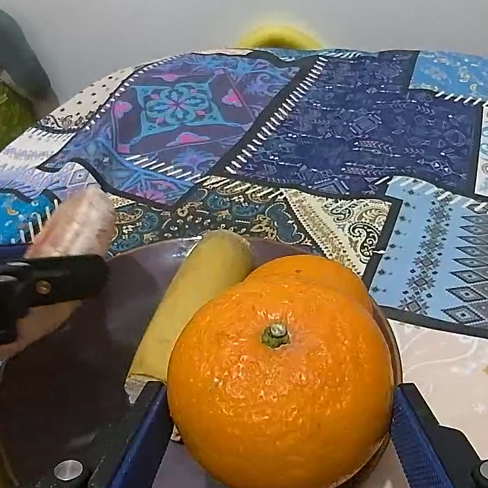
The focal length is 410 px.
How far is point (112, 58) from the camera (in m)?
1.140
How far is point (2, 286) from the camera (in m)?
0.093
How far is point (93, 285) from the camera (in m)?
0.154
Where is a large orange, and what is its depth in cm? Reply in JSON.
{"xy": [280, 389], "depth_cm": 9.2}
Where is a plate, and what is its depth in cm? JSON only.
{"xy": [61, 381], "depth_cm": 17.9}
